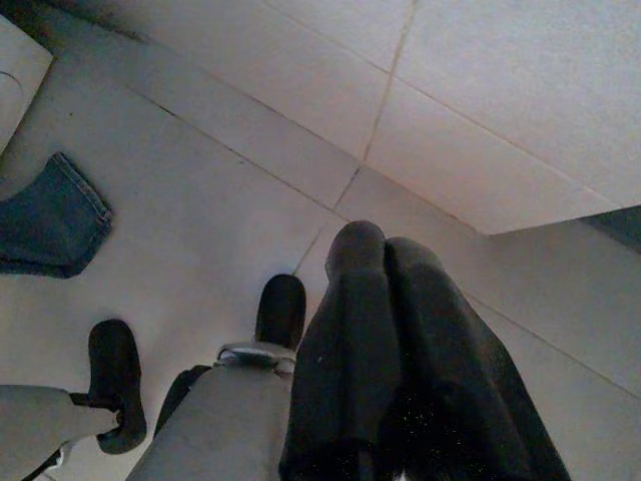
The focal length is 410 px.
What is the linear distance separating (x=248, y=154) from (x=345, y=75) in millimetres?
288

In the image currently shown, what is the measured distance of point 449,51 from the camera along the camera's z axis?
28.2 centimetres

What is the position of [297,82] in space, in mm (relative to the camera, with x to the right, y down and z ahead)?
(-27, -184, 480)

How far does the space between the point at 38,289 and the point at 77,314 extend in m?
0.074

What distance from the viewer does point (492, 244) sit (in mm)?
640

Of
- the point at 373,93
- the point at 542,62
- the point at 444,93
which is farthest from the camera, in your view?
the point at 373,93

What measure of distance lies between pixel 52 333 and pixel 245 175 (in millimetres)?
386

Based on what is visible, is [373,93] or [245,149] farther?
[245,149]

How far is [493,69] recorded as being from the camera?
0.275m

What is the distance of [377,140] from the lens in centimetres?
52.0

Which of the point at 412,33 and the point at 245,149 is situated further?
the point at 245,149

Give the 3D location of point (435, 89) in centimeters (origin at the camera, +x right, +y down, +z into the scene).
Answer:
(9.6, -12.3, 33.6)

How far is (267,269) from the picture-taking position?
25.05 inches

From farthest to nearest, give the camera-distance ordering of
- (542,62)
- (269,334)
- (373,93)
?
(269,334)
(373,93)
(542,62)

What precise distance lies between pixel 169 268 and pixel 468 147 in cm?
46.9

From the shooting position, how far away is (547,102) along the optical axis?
0.910ft

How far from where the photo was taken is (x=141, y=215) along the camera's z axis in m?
0.641

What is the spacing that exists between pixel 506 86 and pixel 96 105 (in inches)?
24.71

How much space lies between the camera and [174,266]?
63.5cm

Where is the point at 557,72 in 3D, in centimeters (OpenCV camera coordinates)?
(14.6, -10.2, 24.7)

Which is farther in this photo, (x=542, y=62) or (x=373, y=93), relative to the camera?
(x=373, y=93)

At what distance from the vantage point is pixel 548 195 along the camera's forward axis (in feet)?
1.306

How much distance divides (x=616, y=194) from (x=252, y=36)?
37.8 cm
